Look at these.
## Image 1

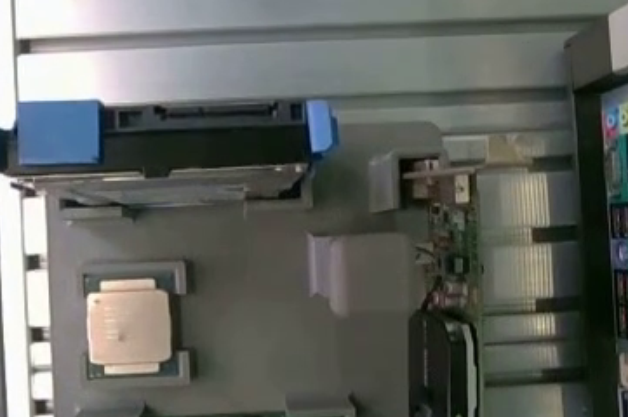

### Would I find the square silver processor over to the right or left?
left

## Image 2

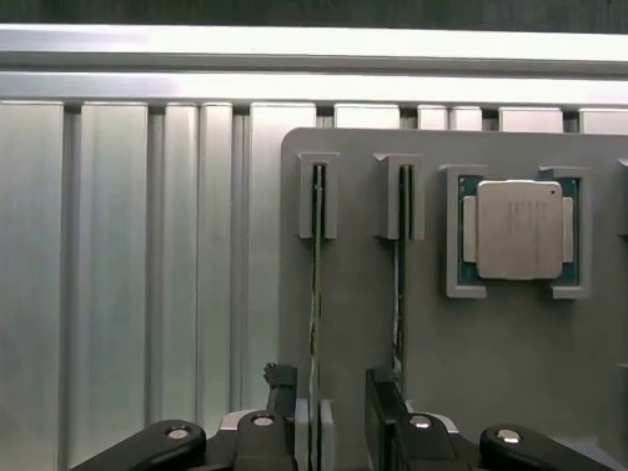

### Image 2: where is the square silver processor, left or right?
right

